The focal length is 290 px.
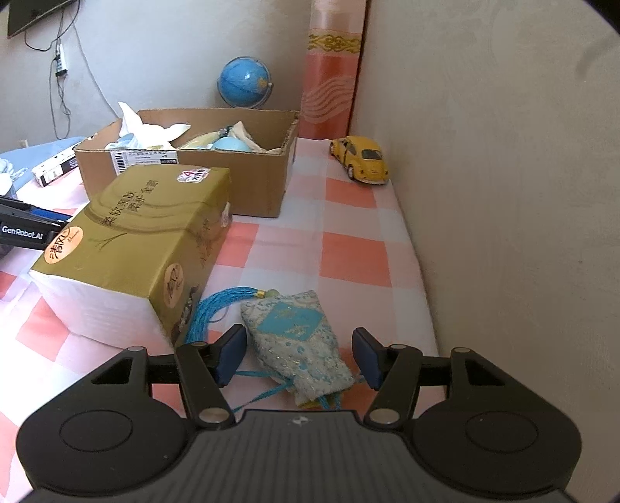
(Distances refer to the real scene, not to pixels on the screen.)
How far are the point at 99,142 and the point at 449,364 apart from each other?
36.9 cm

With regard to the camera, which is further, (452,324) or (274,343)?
(452,324)

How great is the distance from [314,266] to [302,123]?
71.0 centimetres

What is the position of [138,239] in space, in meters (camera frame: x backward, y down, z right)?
(-0.136, -0.014, -0.086)

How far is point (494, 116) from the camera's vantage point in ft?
0.435

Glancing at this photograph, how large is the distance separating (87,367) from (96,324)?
3.5 cm

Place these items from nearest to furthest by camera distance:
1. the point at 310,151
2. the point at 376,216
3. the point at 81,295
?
the point at 81,295
the point at 376,216
the point at 310,151

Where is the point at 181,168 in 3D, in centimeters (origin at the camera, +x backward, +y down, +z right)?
(-19.6, -7.2, -9.0)

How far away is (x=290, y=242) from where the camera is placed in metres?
0.238

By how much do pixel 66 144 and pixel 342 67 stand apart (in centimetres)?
87.2

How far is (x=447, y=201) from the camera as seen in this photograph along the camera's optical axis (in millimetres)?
199

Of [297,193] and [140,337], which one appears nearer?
[140,337]

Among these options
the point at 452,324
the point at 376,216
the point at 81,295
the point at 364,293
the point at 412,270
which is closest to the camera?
the point at 81,295

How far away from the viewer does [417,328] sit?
184 millimetres

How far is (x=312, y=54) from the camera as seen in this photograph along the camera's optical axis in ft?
2.072

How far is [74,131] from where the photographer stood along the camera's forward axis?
1.134 m

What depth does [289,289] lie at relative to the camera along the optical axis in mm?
200

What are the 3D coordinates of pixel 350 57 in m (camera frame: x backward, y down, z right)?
(-0.635, -0.572, 0.138)

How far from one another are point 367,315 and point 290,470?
0.155 meters

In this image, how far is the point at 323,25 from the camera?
562mm

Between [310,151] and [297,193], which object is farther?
[310,151]

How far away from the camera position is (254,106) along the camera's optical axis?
985 millimetres

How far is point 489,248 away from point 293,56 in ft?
3.870
